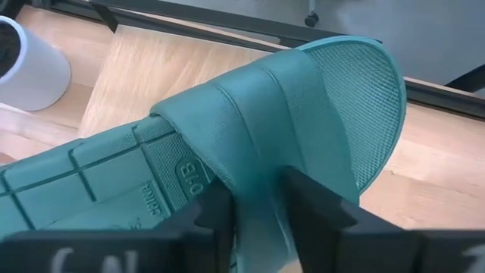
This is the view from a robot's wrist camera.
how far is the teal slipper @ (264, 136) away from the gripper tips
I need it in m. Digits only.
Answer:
0.026
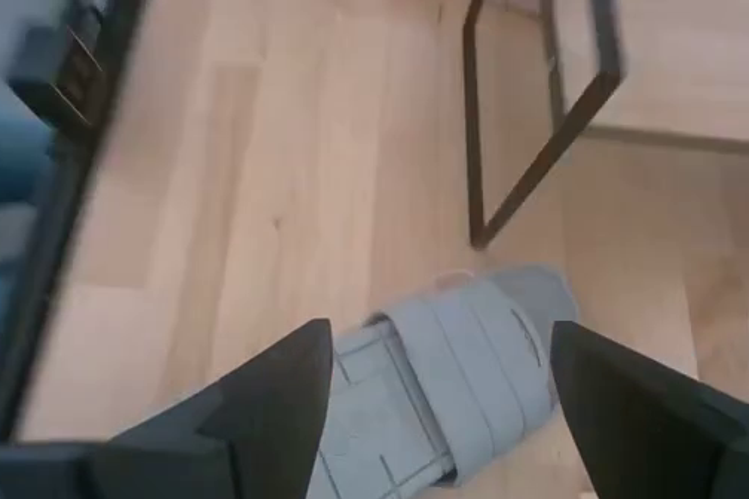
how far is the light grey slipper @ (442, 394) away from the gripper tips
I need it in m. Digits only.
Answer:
0.145
